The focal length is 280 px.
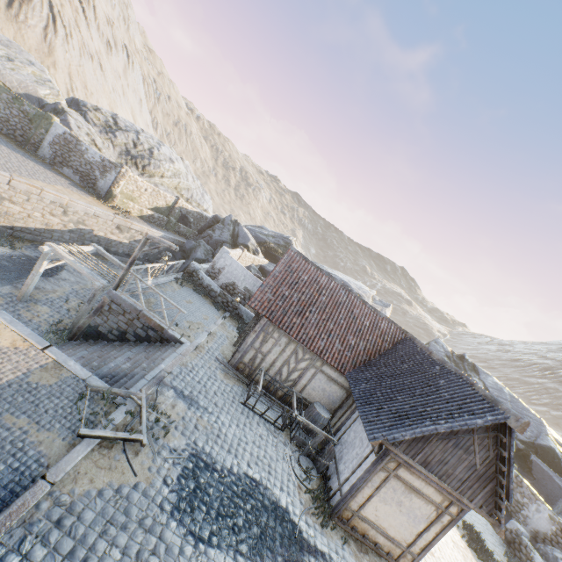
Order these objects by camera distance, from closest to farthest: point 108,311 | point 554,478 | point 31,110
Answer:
point 108,311
point 554,478
point 31,110

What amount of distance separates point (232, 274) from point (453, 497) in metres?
15.3

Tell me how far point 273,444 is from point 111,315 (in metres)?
8.76

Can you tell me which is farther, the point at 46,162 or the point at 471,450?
the point at 46,162

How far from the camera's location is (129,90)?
72.9 meters

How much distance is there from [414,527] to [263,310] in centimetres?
880

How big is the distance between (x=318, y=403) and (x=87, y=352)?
9.89m

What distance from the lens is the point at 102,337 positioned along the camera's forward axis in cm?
1256

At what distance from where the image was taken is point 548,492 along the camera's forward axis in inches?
697

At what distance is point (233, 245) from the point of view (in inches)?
1118

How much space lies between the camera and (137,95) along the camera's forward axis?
7675 cm

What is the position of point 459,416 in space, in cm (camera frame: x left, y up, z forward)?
(-518, -393, 814)

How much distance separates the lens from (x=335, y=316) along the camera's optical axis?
13.7m

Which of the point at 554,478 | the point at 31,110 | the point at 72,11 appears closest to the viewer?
the point at 554,478

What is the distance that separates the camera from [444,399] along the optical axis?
29.7 ft

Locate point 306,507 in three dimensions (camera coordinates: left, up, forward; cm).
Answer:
(-76, -692, 857)

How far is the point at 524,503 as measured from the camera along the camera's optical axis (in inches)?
637

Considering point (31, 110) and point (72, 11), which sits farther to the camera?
point (72, 11)

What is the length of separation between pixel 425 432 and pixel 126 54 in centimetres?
10181

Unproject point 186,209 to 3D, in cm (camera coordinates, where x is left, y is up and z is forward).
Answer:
(984, 746, 2928)

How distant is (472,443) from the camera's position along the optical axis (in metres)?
8.31

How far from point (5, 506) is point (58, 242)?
18.7 meters

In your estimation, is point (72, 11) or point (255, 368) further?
point (72, 11)
